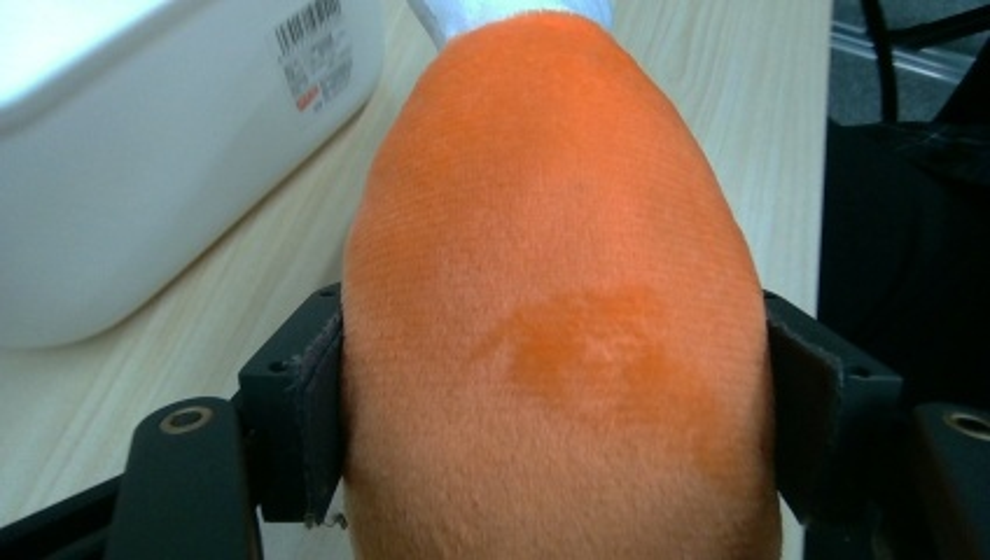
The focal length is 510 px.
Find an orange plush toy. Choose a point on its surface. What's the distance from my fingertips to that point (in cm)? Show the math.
Where the fingertips would meet: at (538, 313), depth ~ 11.4 cm
Orange plush toy: at (559, 372), depth ~ 5.8 cm
Forward = object depth - fingertip depth = 5.8 - 11.4 = -5.6 cm
Right of the fingertips ~ -0.2 cm
Down from the fingertips ~ 0.3 cm
Distance = sqrt(forward**2 + right**2 + down**2) = sqrt((-5.6)**2 + (-0.2)**2 + 0.3**2) = 5.6 cm
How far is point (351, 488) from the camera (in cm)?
6.8
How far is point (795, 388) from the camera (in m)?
0.071
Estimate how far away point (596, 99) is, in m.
0.071
